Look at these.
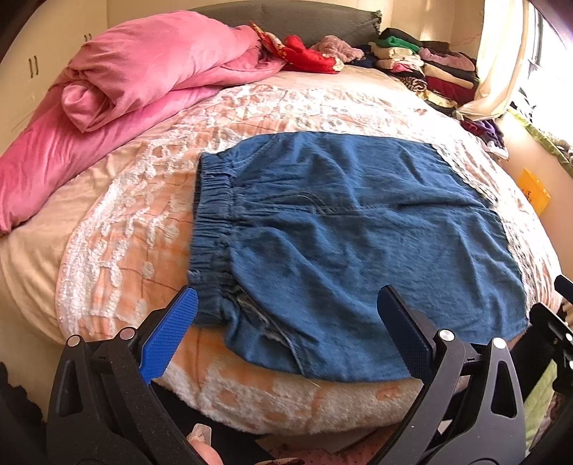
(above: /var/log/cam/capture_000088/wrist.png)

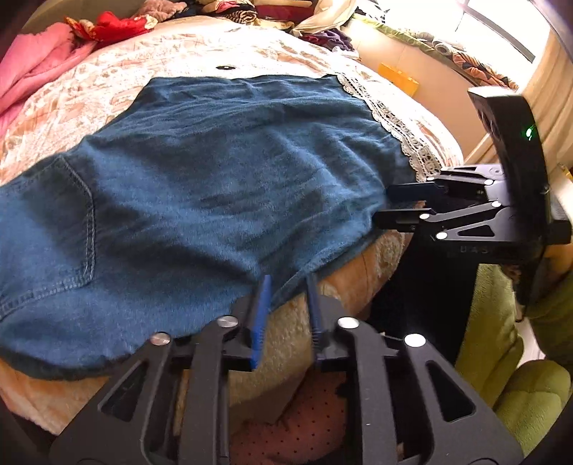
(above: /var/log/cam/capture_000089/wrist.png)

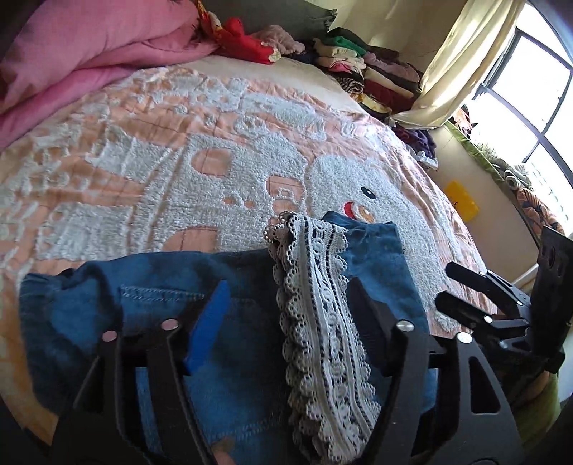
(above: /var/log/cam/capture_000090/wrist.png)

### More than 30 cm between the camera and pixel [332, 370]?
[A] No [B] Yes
A

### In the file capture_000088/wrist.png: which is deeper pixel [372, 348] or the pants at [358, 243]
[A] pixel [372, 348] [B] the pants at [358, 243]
B

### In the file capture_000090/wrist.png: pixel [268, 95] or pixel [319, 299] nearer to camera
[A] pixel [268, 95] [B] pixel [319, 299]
B

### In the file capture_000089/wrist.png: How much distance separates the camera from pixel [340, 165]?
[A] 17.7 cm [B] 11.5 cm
A

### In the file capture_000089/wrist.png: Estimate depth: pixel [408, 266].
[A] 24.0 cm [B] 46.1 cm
A

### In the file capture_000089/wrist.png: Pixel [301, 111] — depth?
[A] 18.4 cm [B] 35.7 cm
A

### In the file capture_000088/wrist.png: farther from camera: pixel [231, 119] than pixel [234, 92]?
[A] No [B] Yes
A

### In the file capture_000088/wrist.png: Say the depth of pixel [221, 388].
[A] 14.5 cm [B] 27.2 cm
A

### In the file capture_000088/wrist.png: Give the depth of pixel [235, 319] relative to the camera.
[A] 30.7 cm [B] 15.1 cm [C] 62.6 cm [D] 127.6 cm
B

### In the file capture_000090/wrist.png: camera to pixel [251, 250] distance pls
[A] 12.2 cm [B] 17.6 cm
B

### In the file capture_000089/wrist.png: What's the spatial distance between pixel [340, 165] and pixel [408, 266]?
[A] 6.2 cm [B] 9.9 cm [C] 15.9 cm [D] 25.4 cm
C

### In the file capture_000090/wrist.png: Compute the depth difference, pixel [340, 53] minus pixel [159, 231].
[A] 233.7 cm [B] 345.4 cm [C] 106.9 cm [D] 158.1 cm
C

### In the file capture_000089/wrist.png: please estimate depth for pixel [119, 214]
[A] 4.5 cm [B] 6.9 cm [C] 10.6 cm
C

